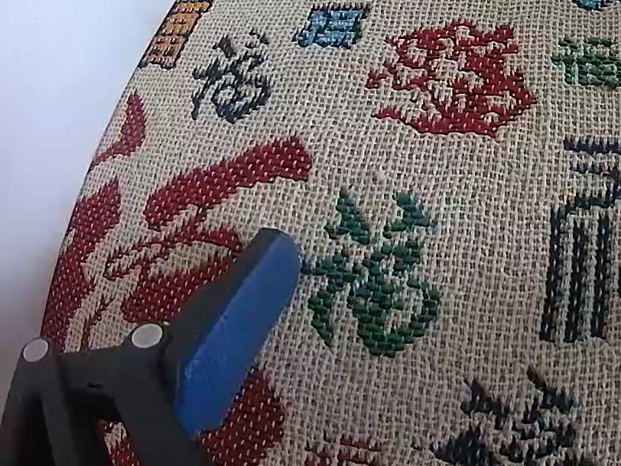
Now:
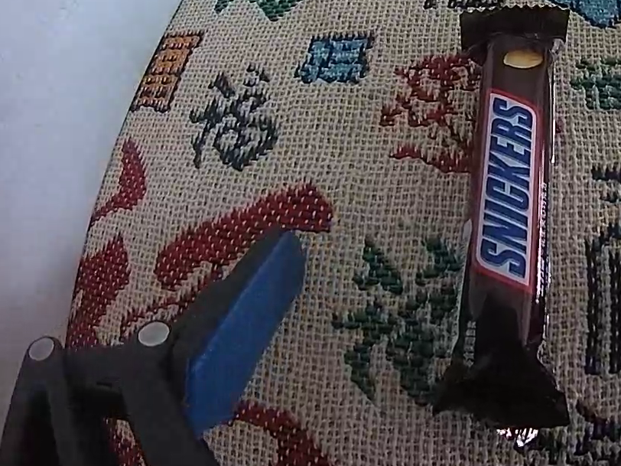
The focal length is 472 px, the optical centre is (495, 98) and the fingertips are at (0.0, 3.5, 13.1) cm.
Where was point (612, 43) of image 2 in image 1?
[596, 25]
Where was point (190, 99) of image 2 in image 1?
[195, 57]
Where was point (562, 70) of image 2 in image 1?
[544, 46]
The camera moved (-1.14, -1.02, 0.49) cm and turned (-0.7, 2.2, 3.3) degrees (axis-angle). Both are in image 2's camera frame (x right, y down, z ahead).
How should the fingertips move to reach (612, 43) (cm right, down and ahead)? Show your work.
Match in image 1: (596, 25)
Lens distortion: small
Corrected for the turn = (596, 25) rotated by (0.7, -2.2, -3.3) degrees = (573, 14)
Disparity in x = 573 - 612 = -39 px
Pixels from centre = 573 - 495 = 78 px
Depth = (focal length * move right - pixels from centre * move ahead) / disparity = (472 * (-1.14) - 78 * 0.49) / (-39) = (-538.08 - 38.22) / (-39) = -576.3 / (-39) = 14.8 cm
Right of the camera = (x - centre x) * depth / focal length = (612 - 495) * 14.8 / 472 = 3.7 cm
Down from the camera = (y - centre y) * depth / focal length = (43 - 98) * 14.8 / 472 = -1.7 cm
Offset = (right, down, depth) - fingertips = (3.7, -1.7, 14.8) - (0.0, 3.5, 13.1) = (3.7, -5.2, 1.7) cm
If I closed now, would that point be between the fingertips? no
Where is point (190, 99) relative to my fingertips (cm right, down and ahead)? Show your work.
Match in image 1: (195, 57)
Lens distortion: too large to triangulate
Depth ~ 13.6 cm
Right of the camera ~ -10.3 cm
Down from the camera ~ 0.0 cm
Offset = (right, down, depth) - fingertips = (-10.3, 0.0, 13.6) - (0.0, 3.5, 13.1) = (-10.3, -3.5, 0.5) cm
If I closed now, would that point be between the fingertips? no
